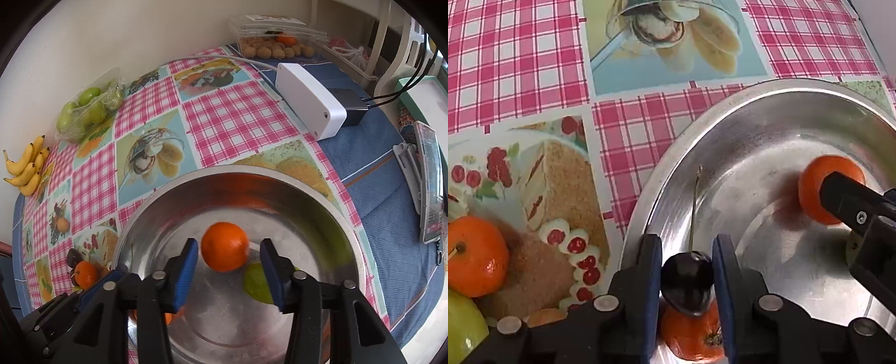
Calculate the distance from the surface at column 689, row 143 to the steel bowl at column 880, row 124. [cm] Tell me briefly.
~13.9 cm
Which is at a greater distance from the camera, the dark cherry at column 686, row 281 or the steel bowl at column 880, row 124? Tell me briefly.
The steel bowl is deeper.
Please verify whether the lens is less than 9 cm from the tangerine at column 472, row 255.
No.
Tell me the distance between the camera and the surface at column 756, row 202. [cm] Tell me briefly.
About 17.6 cm.
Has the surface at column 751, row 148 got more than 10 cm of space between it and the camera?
Yes.
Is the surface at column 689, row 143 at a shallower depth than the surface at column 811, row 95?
Yes.
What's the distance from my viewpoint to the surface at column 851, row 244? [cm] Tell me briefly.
That's 16.5 cm.
